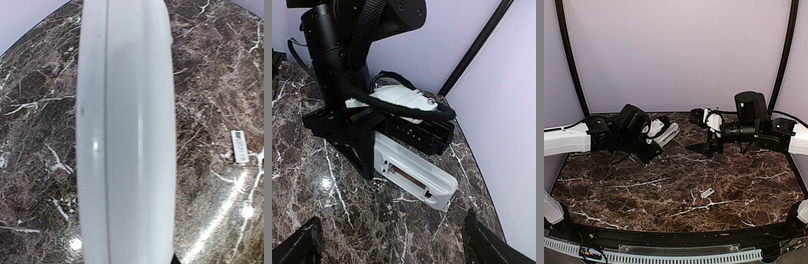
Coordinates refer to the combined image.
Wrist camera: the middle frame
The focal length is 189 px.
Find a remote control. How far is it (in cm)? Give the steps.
Location: (414, 177)
Endpoints: (374, 151), (452, 197)
Apparent size = √((452 − 374)² + (197 − 151)²) = 91 px
Actual size ≈ 9.3 cm
Distance = focal length × actual size ÷ apparent size = 189 × 9.3 ÷ 91 = 19.3 cm
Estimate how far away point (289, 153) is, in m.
0.376
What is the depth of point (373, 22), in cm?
11.2
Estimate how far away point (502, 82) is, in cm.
59.5
